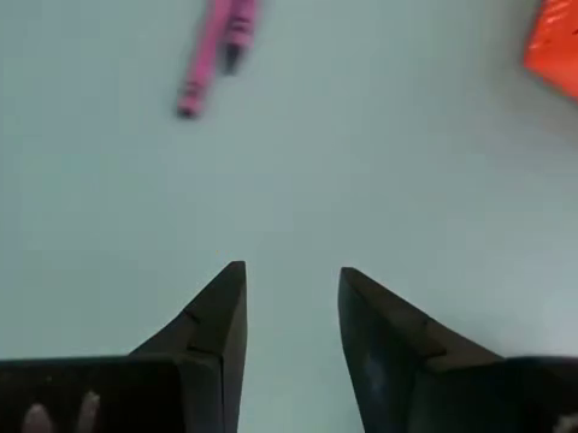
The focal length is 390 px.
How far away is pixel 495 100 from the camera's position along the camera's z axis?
0.250 meters

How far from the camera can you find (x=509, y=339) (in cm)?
30.5

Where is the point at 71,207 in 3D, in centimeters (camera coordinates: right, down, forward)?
(-9.2, -0.4, 15.8)

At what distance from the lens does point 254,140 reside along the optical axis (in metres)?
0.188

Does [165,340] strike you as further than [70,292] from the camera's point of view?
No

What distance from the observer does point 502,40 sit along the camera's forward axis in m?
0.242

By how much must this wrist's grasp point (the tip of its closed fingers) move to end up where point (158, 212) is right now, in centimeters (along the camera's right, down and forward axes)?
(-6.2, -2.1, 6.5)

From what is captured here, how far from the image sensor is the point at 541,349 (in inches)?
12.80

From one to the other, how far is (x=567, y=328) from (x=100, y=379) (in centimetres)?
39.6

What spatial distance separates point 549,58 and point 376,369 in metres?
0.234

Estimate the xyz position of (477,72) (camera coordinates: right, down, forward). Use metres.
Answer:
(0.111, -0.085, 0.239)

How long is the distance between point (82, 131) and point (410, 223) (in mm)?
182

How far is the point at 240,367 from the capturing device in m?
0.089

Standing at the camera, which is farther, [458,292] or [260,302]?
[458,292]

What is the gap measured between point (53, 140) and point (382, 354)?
14.6cm

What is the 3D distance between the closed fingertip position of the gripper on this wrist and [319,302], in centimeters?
11.8

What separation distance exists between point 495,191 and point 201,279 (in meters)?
0.199

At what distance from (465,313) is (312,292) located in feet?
0.411

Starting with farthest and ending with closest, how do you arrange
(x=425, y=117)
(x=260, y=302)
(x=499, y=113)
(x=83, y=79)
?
(x=499, y=113)
(x=425, y=117)
(x=260, y=302)
(x=83, y=79)

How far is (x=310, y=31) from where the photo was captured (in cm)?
18.9

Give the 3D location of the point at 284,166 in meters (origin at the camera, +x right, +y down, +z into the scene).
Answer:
(-0.003, -0.025, 0.197)

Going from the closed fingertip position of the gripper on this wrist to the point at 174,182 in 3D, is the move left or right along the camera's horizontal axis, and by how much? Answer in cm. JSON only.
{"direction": "left", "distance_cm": 5.5}

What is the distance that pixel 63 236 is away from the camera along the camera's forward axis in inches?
6.24

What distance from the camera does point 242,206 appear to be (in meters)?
0.191

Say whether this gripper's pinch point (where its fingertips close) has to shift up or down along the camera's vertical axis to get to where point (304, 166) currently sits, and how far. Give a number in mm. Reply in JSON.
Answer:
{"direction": "up", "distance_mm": 44}

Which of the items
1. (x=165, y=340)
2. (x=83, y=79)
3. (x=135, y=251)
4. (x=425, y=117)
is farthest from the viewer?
(x=425, y=117)
